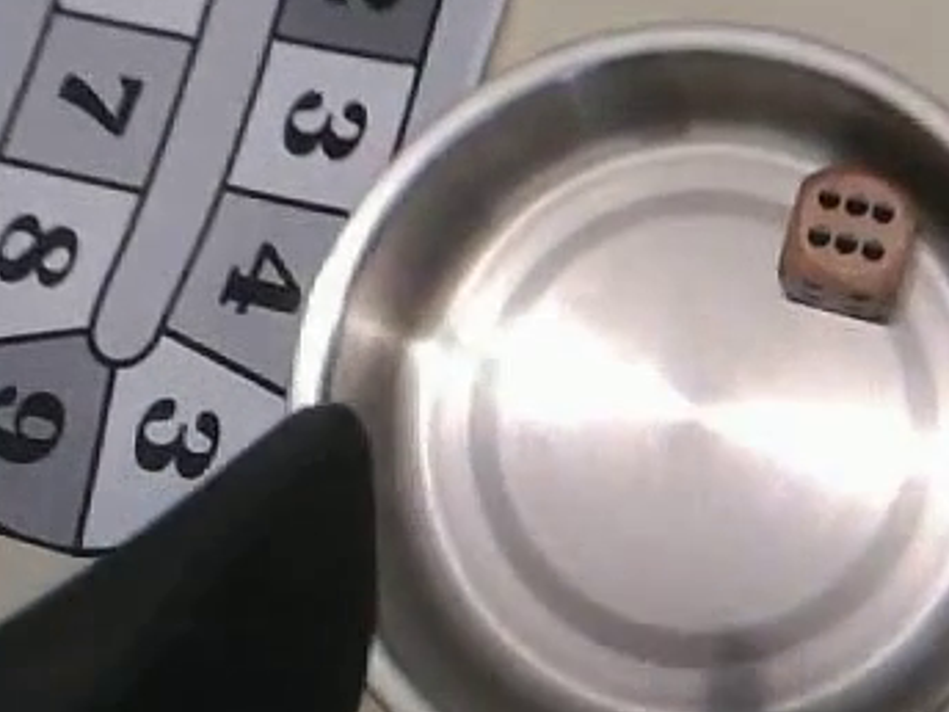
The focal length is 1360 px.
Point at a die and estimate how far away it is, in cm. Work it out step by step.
Pixel: (848, 238)
Edges: (829, 311), (868, 173)
Size in the image = √((868 − 829)² + (311 − 173)²) = 143 px
Real size ≈ 3.6 cm
Distance from the camera = focal length × real size ÷ size in the image = 1360 × 3.6 ÷ 143 = 34.2 cm
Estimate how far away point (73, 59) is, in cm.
39.1
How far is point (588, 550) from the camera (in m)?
0.332
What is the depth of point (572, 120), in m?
0.343
